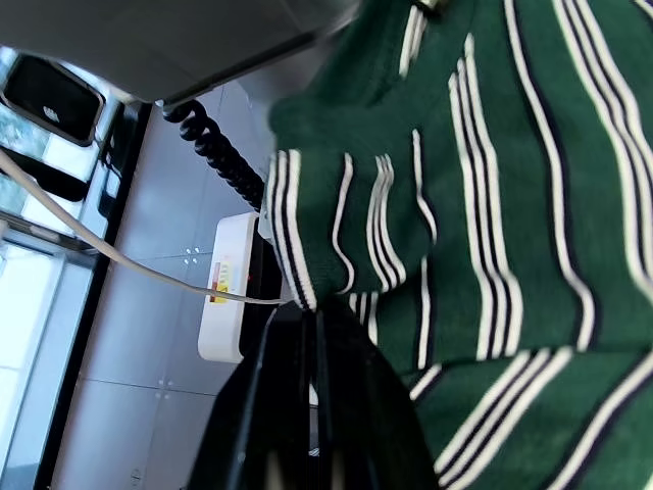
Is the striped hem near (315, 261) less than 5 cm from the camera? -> no
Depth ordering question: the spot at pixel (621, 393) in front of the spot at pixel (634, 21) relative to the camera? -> yes
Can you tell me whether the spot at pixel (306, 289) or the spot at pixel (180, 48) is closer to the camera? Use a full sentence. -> The spot at pixel (306, 289) and the spot at pixel (180, 48) differ in depth, and the closer of them is the spot at pixel (306, 289).
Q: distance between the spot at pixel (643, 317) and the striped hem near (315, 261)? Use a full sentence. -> From the spot at pixel (643, 317) to the striped hem near (315, 261) it is 13.7 cm.
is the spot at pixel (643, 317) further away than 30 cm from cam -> no
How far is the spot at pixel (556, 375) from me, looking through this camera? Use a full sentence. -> The camera is separated from the spot at pixel (556, 375) by 12.1 cm.
